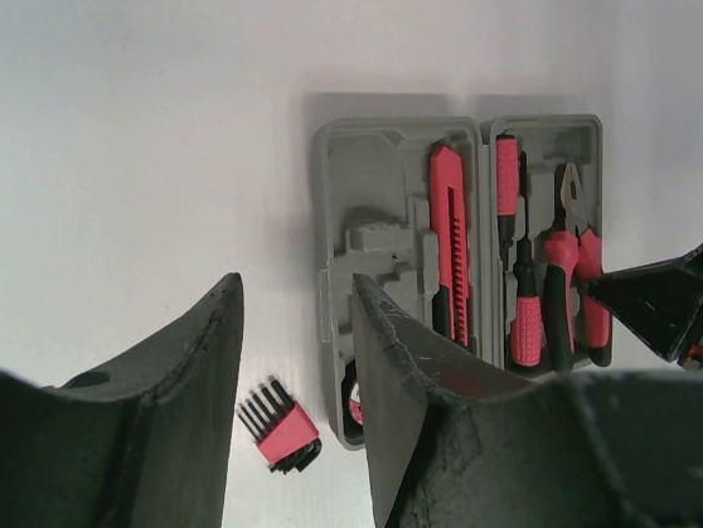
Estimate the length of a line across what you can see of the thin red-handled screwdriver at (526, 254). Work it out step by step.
True span ≈ 15.0 cm
Edge pixels: (526, 164), (526, 366)
Span in pixels = 366 - 164 = 202 px
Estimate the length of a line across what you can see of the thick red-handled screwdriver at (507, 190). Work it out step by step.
True span ≈ 8.0 cm
Edge pixels: (506, 135), (509, 248)
Span in pixels = sqrt((509 - 506)^2 + (248 - 135)^2) = 113 px
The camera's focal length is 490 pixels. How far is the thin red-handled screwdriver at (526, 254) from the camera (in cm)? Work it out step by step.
Distance = focal length * true span / span in pixels = 490 * 15.0 / 202 = 36.4 cm
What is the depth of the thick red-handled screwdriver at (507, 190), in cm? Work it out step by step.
Distance = focal length * true span / span in pixels = 490 * 8.0 / 113 = 34.7 cm
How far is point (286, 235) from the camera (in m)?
0.29
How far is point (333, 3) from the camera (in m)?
0.30
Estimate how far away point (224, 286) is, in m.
0.13
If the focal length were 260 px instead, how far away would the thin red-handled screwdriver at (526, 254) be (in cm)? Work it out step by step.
Distance = focal length * true span / span in pixels = 260 * 15.0 / 202 = 19.3 cm
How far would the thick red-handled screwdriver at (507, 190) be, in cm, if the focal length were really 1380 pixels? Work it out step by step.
Distance = focal length * true span / span in pixels = 1380 * 8.0 / 113 = 97.7 cm
